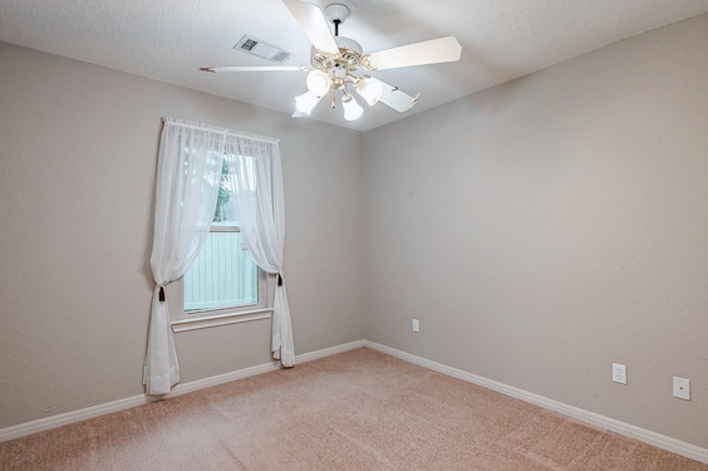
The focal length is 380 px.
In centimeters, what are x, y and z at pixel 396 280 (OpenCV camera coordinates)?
(46, 49, 406)

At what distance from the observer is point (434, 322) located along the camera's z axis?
3.63m

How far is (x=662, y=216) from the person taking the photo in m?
2.22

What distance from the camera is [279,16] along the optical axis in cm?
220

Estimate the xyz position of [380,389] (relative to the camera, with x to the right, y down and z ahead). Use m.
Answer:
(0.23, 1.29, 3.17)

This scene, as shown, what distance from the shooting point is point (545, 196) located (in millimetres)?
2790

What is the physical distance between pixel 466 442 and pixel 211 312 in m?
2.28

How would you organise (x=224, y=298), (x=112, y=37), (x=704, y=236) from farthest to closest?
(x=224, y=298) > (x=112, y=37) > (x=704, y=236)

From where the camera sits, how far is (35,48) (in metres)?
2.60

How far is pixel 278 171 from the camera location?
3702mm

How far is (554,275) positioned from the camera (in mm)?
2733

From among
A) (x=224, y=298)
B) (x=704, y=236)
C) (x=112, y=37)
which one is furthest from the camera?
(x=224, y=298)

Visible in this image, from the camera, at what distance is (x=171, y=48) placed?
8.46 ft

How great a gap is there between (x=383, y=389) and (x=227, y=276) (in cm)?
171

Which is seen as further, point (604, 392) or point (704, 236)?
point (604, 392)

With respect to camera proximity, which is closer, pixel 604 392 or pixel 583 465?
pixel 583 465

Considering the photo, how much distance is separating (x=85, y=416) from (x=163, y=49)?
8.51 feet

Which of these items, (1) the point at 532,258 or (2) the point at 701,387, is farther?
(1) the point at 532,258

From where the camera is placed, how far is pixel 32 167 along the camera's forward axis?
8.57ft

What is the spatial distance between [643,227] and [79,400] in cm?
393

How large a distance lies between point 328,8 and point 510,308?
8.17 ft

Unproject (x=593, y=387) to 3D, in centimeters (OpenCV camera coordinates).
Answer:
(163, 103, 252)

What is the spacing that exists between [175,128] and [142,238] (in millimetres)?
913
